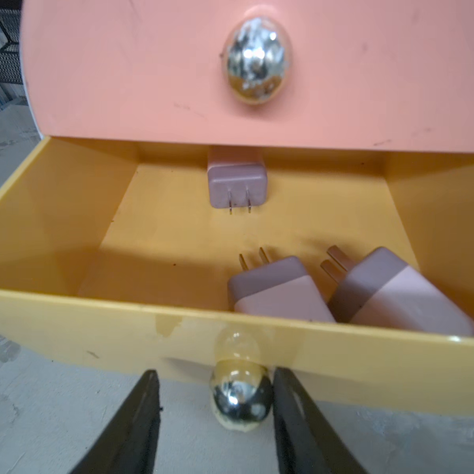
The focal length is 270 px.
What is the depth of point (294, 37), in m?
0.088
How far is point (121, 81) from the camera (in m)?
0.108
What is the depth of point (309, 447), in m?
0.062
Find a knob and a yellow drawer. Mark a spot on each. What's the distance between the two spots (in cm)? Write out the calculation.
Knob: at (256, 48), depth ≈ 8.0 cm
Yellow drawer: at (106, 236), depth ≈ 19.4 cm
Offset in the image plane ≈ 10.6 cm
Depth offset = 19.4 − 8.0 = 11.4 cm
Total distance = √(offset in the image plane² + depth offset²) = √(10.6² + 11.4²) = 15.6 cm
